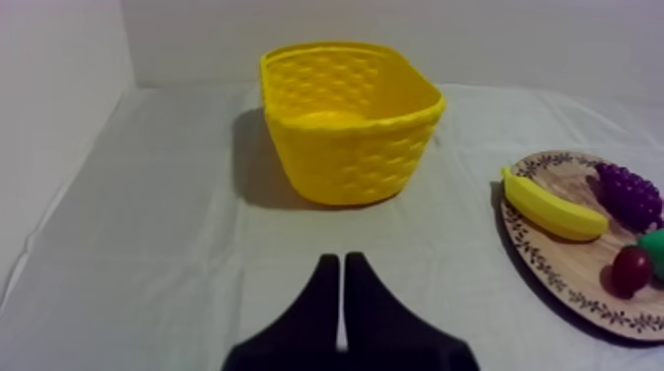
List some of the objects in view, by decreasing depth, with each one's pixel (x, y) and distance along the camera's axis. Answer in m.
purple grape bunch: [633, 200], 0.376 m
yellow banana: [568, 220], 0.362 m
yellow basket: [349, 123], 0.344 m
brown patterned plate: [575, 273], 0.340 m
red plastic fruit: [632, 267], 0.298 m

